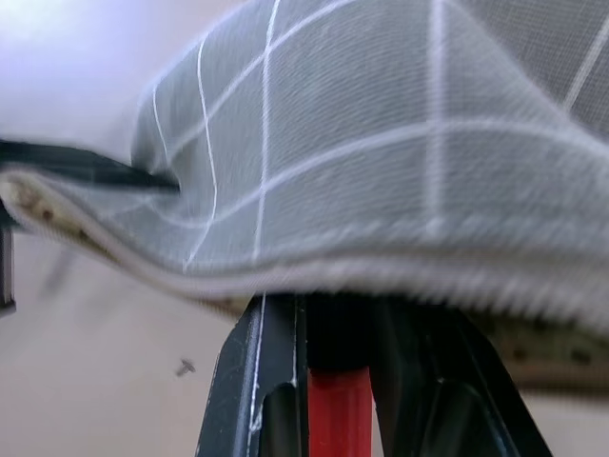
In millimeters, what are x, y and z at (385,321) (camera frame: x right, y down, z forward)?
(16, 17, 67)

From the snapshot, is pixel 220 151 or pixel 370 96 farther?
pixel 220 151

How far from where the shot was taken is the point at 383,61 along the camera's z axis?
62mm

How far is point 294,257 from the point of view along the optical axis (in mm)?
67

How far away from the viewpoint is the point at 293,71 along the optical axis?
0.247 ft

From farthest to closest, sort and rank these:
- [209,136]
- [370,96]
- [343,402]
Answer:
[209,136], [343,402], [370,96]

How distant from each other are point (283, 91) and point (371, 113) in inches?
0.98

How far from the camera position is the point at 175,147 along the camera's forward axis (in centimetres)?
14.0

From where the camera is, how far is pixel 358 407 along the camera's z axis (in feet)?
0.28

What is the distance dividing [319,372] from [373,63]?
6.3 cm

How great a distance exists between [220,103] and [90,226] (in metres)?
0.05

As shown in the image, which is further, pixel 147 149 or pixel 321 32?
pixel 147 149

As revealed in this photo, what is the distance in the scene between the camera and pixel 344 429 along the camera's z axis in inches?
3.43

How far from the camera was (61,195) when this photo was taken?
0.12m

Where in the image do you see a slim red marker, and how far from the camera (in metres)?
[340, 414], 0.086 metres

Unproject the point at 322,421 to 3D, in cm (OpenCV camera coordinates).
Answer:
(0.5, 4.4, 8.6)

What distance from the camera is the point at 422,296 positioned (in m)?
0.06
